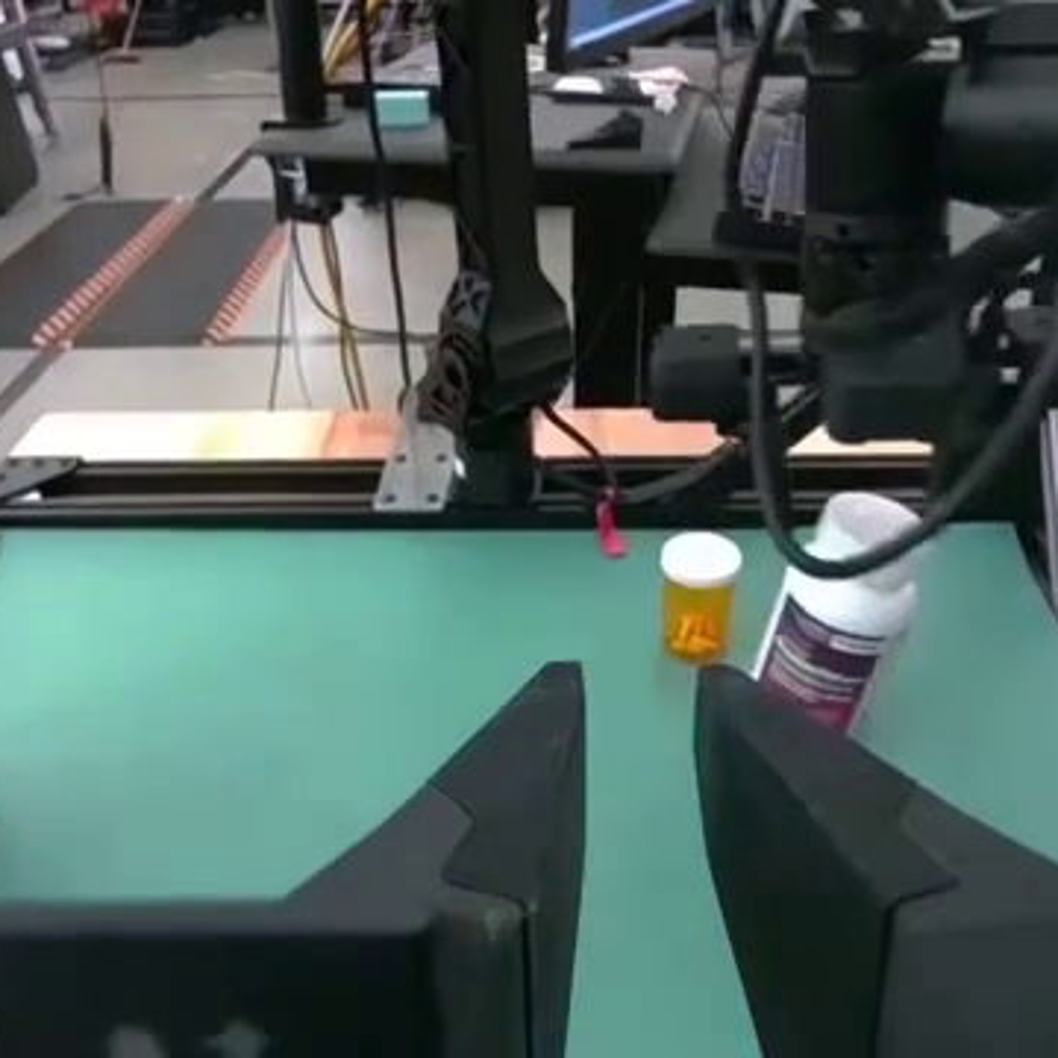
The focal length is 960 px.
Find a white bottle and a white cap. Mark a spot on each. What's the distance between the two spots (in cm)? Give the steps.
White bottle: at (836, 621), depth ≈ 44.5 cm
White cap: at (700, 556), depth ≈ 54.5 cm
Difference across the image ≈ 5.6 cm
Depth difference = 54.5 − 44.5 = 10.0 cm
Straight-line distance = √(difference across the image² + depth difference²) = √(5.6² + 10.0²) = 11.5 cm
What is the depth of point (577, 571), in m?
0.632
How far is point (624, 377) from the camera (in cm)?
108.2
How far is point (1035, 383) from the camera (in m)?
0.364
